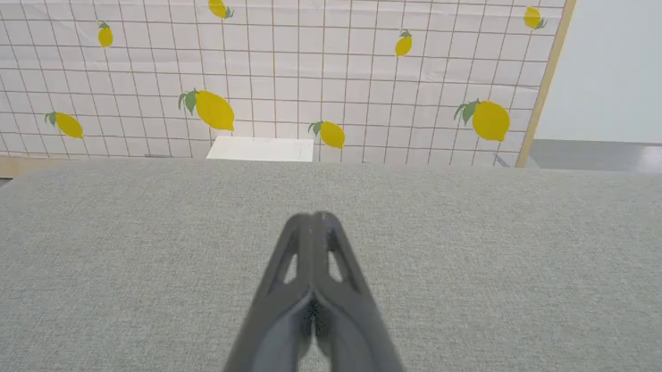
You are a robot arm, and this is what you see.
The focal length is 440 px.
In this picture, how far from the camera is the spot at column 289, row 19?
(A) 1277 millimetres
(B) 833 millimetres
B
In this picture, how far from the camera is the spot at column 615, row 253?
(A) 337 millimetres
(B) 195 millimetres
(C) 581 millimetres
A
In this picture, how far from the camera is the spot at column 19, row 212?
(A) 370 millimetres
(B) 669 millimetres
A
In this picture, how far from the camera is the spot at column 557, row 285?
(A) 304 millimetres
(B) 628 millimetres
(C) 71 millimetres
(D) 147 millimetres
A
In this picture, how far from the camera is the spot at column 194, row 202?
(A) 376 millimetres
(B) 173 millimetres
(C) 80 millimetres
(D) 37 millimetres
A
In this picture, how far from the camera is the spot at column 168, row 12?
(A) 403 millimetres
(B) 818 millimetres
B
